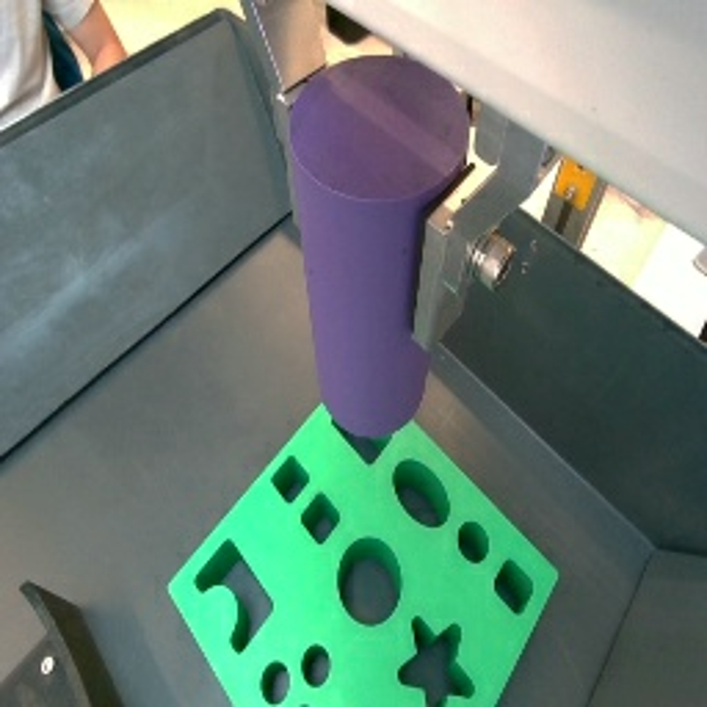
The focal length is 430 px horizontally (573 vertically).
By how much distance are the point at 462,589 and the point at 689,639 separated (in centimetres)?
17.3

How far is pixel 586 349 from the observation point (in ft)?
1.23

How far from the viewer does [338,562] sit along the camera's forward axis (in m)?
0.36

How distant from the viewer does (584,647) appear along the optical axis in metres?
0.37

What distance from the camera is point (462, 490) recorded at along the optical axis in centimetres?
38.2

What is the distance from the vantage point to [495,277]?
0.11 meters

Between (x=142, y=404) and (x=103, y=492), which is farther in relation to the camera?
(x=142, y=404)

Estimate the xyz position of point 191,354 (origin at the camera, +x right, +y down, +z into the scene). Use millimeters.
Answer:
(-182, 2, 510)

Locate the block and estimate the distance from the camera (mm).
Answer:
(476, 542), 384 mm

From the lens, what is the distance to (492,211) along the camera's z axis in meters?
0.11

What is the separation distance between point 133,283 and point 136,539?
0.741 ft

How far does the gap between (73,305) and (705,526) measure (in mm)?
640

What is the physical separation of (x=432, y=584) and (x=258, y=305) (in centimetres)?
32.1

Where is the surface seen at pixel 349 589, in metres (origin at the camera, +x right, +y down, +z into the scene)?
(0.003, 0.160, 0.388)

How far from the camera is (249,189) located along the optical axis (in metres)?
0.58

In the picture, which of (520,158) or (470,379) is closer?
(520,158)

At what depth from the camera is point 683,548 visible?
38.3cm

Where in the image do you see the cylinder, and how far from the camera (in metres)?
(354, 305), 0.133 metres

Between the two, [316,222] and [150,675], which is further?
[150,675]
